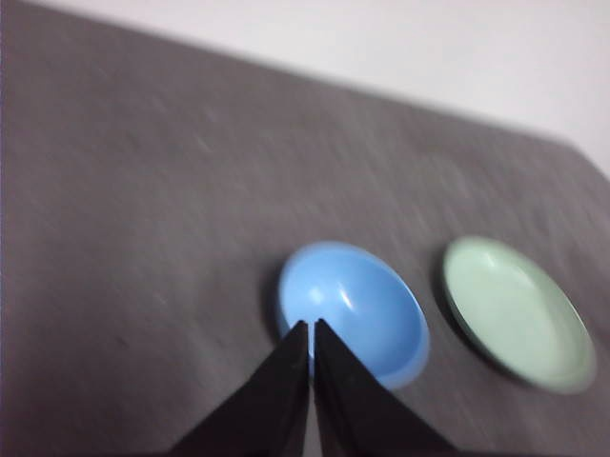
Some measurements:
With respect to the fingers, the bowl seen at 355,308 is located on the right.
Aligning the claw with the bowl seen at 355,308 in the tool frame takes 40 millimetres right and 148 millimetres down.
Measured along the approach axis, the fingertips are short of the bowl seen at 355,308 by 260 millimetres.
